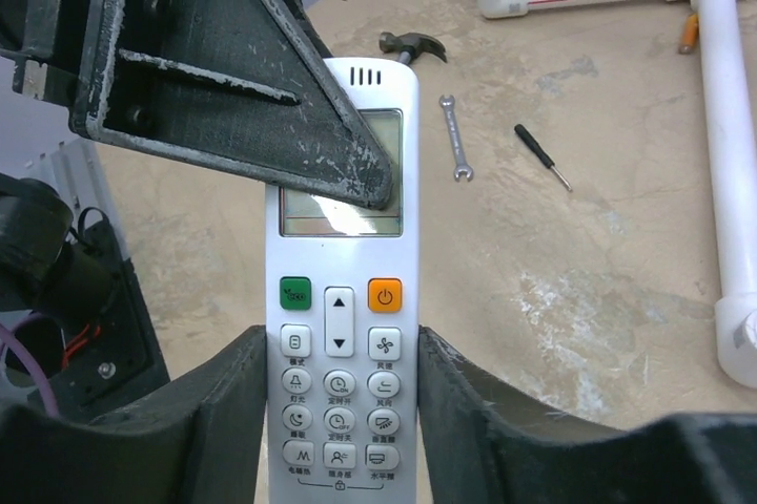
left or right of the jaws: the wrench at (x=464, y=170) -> right
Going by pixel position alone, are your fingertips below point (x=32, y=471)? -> no
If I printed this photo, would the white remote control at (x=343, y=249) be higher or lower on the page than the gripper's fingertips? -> higher
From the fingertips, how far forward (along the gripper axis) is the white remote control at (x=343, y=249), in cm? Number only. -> 0.8
